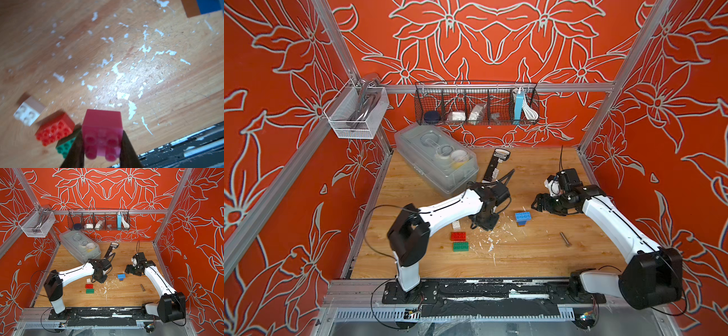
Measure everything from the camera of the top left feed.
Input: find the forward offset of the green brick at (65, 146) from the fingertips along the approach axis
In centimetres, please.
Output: 5.2 centimetres
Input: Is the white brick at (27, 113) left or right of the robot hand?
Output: left
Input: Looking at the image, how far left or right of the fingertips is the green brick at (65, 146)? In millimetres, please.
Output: left: 66 millimetres
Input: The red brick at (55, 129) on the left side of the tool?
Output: yes
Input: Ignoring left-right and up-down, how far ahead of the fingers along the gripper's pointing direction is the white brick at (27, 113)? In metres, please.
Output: 0.059 metres
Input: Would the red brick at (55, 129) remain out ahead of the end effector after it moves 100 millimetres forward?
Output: no
